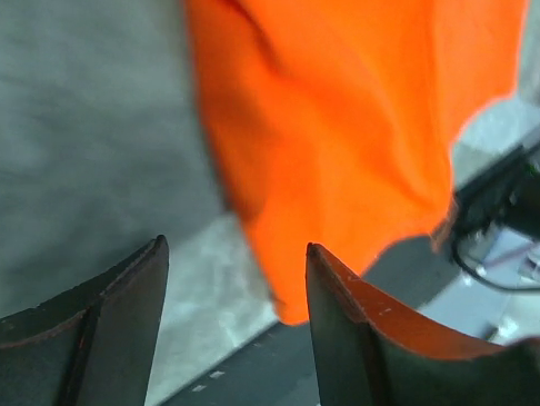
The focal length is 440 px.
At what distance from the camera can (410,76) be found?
20.0 centimetres

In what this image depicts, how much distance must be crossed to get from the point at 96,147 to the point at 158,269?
0.133 feet

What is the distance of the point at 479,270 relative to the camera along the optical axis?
0.488 metres

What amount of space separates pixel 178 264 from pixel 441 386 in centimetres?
12.9

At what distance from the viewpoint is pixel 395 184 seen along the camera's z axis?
214 mm

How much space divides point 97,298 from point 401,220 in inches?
7.06

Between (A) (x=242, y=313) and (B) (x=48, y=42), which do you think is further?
(A) (x=242, y=313)

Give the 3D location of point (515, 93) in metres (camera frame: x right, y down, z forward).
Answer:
(0.192, -0.085, 0.345)

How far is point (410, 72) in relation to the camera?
0.654 ft

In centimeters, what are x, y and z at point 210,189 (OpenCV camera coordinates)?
(-2.2, -0.5, 15.9)

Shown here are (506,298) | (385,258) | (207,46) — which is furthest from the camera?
(506,298)

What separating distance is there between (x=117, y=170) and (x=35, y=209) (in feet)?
0.083

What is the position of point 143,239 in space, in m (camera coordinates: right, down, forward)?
(-0.043, 0.013, 0.147)

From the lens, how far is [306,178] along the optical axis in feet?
0.559

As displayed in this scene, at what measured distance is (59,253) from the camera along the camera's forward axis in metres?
0.127

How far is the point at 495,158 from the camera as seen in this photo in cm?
38.0

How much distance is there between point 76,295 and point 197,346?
113 mm

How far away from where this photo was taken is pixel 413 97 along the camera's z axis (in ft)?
0.674

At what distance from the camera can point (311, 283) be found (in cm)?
13.7

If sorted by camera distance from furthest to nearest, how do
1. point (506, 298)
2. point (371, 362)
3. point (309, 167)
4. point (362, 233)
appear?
point (506, 298) > point (362, 233) > point (309, 167) > point (371, 362)

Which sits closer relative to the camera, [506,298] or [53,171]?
[53,171]

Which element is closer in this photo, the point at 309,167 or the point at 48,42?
the point at 48,42

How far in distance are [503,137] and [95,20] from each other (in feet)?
1.184
